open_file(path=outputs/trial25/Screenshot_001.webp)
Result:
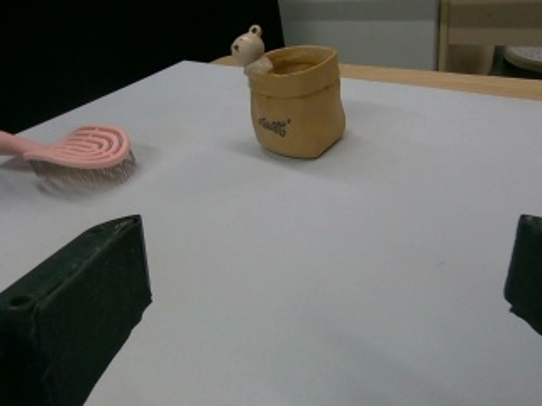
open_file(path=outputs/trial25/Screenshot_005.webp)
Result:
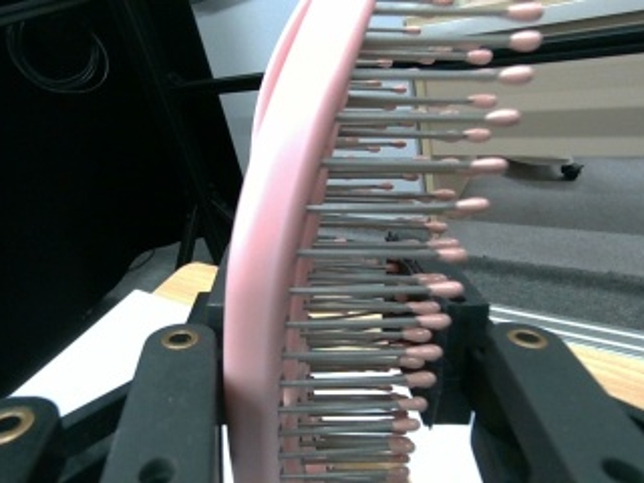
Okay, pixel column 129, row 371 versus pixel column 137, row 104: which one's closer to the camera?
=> pixel column 129, row 371
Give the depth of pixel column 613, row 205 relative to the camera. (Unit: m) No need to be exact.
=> about 1.56 m
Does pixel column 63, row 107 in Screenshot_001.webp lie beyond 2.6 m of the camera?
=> no
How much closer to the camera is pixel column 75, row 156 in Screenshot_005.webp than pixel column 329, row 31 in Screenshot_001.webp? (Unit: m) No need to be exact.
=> 0.27 m
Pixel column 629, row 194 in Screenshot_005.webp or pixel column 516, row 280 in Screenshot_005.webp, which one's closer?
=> pixel column 516, row 280 in Screenshot_005.webp
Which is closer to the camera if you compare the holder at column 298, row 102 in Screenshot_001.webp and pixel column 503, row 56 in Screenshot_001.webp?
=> the holder at column 298, row 102 in Screenshot_001.webp
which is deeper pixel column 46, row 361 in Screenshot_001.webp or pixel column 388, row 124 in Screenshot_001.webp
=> pixel column 388, row 124 in Screenshot_001.webp
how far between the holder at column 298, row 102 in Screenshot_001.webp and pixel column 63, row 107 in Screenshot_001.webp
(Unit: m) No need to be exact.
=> about 1.22 m
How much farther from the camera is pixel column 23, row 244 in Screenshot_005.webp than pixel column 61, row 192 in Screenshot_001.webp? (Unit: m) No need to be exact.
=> 0.83 m
